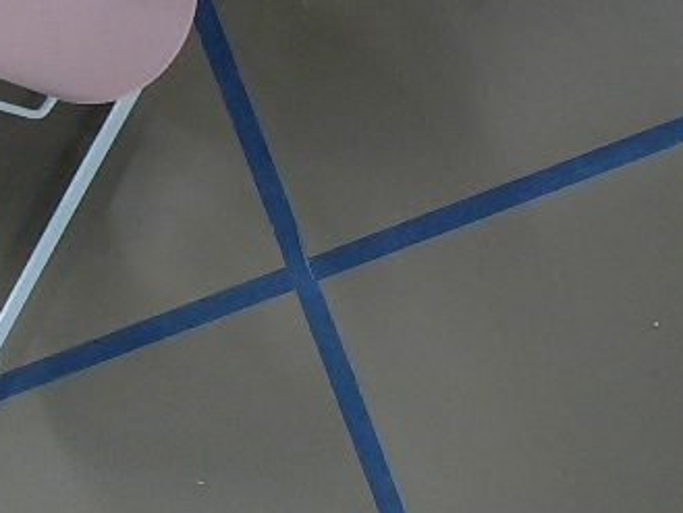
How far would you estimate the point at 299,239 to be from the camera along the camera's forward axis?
388 mm

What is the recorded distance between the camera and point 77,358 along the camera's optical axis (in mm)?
392

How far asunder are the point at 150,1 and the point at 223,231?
109 millimetres

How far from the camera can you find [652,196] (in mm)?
377

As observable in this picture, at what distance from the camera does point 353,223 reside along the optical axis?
0.386 m

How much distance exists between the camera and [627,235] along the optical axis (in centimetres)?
37.8

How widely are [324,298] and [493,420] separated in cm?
8.3

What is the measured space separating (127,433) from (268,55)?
0.527ft

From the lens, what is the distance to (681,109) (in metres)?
0.378

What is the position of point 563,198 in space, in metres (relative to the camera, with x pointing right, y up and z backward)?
(0.088, 0.023, -0.380)

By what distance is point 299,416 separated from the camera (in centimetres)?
38.5

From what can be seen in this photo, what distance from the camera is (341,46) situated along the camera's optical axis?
0.389 meters

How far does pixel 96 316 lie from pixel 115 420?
42mm

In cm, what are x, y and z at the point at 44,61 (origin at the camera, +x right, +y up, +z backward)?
(-8.7, 5.7, -29.2)

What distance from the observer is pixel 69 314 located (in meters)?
0.393

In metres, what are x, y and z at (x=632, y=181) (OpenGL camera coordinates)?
(0.115, 0.030, -0.378)

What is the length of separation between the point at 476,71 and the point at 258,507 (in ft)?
0.637

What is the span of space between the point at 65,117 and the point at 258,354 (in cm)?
12.2
